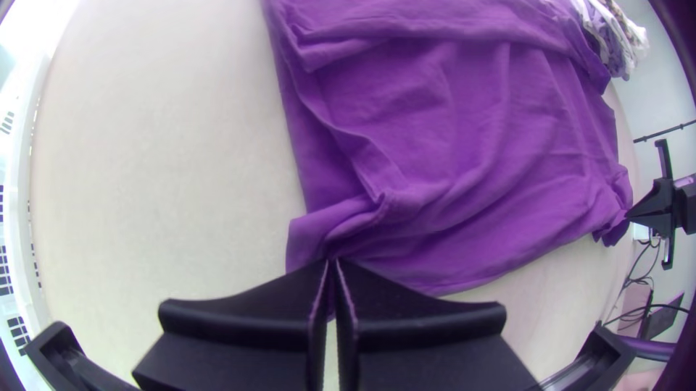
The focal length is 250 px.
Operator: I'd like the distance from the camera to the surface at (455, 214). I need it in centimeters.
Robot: 13.3 centimeters
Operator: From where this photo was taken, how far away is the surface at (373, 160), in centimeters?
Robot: 12.9 centimeters
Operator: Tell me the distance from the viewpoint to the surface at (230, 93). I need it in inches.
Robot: 5.1 inches
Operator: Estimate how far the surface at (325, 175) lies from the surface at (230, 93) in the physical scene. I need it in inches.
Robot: 3.0 inches
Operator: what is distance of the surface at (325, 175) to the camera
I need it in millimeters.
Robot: 130 millimeters
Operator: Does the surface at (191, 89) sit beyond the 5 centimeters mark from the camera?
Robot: yes
